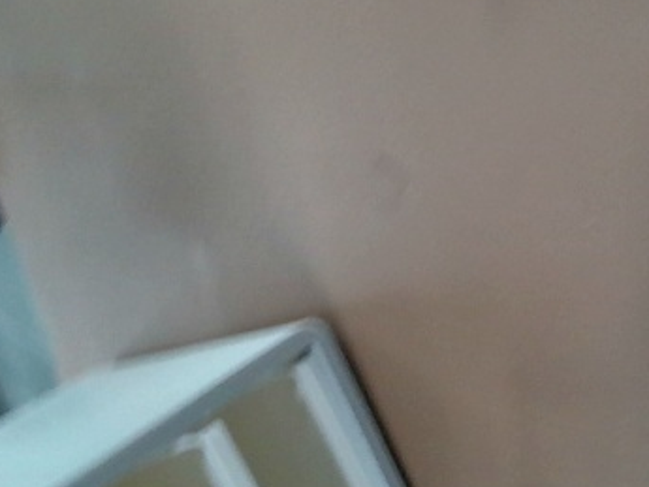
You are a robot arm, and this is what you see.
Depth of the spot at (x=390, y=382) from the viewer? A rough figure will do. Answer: 394 millimetres
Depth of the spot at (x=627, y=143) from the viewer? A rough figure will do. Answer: 245 millimetres
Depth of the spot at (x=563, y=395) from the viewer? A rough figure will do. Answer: 307 millimetres
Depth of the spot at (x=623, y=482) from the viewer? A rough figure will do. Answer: 300 millimetres
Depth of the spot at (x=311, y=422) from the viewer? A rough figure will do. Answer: 413 millimetres
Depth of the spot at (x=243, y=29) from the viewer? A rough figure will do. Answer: 375 millimetres
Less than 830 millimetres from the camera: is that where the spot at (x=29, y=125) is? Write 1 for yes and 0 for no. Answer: 1
